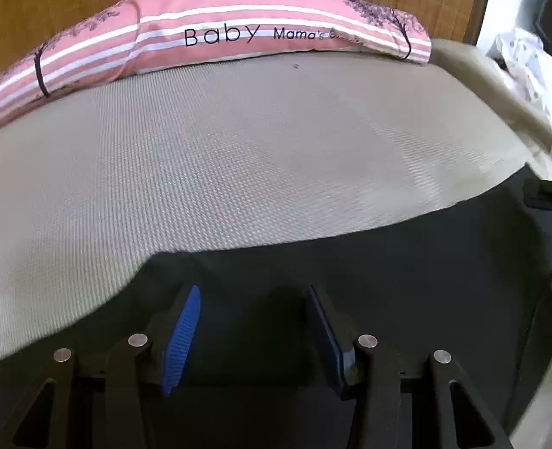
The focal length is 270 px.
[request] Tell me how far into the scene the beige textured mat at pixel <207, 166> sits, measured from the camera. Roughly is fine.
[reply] 8 in
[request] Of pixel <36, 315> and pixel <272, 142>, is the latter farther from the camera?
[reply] yes
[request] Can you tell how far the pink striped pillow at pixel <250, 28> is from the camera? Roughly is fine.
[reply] 10 in
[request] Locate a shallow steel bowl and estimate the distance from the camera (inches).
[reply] I can't tell, because I don't see any shallow steel bowl.
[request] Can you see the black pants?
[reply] yes
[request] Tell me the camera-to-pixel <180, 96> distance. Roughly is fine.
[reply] 10 in
